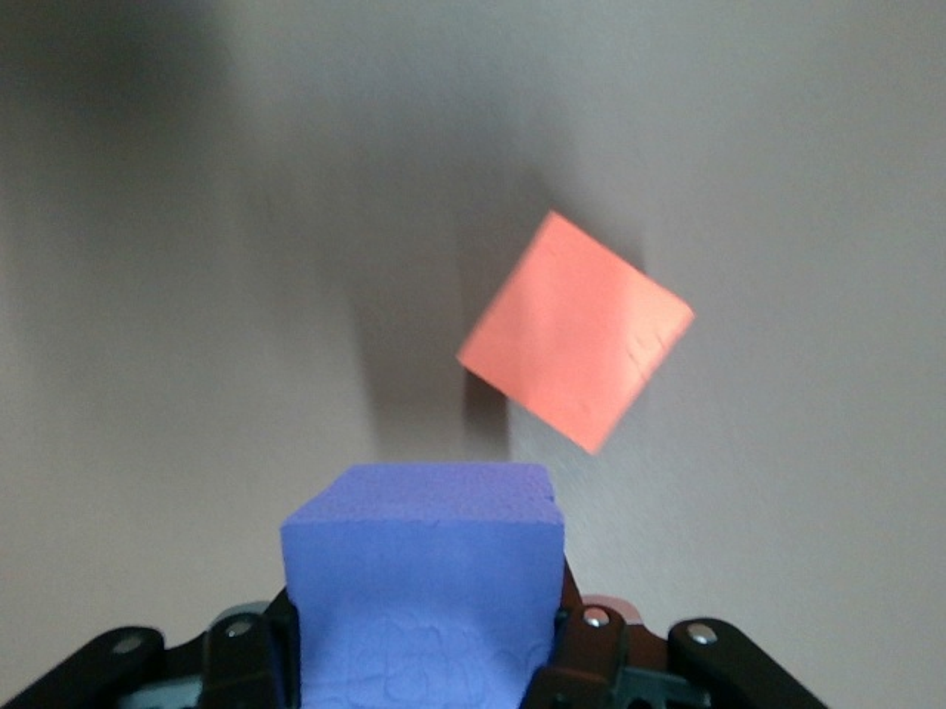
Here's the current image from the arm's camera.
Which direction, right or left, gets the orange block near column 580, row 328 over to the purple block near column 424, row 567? Left.
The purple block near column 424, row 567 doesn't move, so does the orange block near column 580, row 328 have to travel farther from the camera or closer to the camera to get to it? Closer.
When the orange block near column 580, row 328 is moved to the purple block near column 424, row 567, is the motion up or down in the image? Down.
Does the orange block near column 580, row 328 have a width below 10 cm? Yes.
